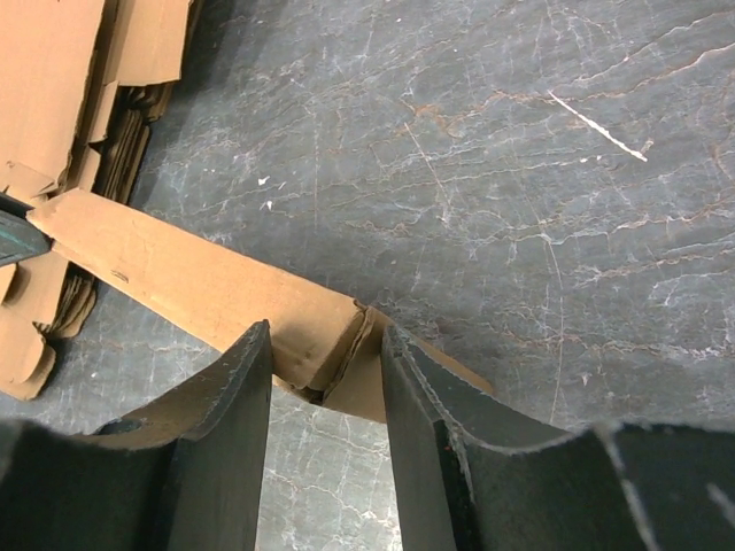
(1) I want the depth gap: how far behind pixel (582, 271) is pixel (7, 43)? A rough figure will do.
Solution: Pixel (7, 43) sits 0.33 meters further back.
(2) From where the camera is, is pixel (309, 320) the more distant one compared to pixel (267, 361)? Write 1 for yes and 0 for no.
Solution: 1
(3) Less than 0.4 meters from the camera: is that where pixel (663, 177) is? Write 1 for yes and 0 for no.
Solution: 1
